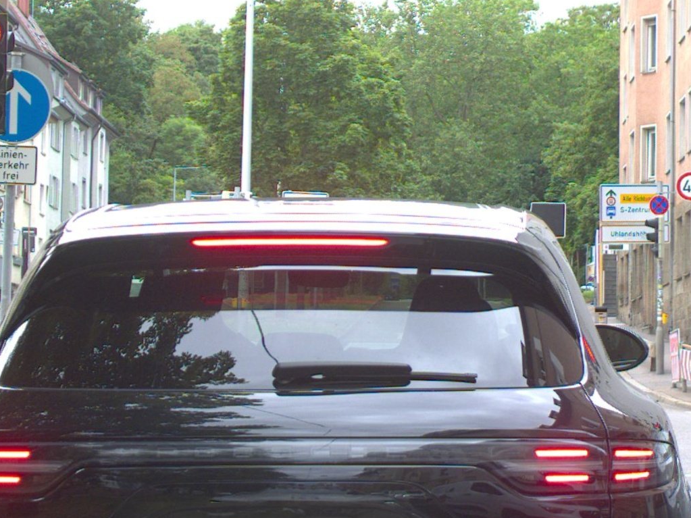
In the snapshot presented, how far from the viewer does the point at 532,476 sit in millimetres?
4882

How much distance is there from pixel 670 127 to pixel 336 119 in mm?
9916

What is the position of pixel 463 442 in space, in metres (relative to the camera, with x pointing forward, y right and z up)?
(4.88, 0.25, -0.39)

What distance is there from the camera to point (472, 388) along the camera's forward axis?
16.2ft

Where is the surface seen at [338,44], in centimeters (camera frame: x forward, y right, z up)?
(6170, -17, 567)

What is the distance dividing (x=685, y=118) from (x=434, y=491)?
192ft

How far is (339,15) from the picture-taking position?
61660 millimetres

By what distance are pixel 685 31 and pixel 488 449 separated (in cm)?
5865

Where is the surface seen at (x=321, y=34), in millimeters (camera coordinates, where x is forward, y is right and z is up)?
(61894, -620, 5972)

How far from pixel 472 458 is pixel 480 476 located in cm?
6

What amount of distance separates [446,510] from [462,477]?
114 millimetres

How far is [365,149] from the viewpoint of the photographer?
61.3 metres

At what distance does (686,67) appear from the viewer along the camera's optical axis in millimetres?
62357

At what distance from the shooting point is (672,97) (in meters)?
64.4

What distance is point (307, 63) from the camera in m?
63.5

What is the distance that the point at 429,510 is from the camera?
487 cm

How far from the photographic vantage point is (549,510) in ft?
16.0
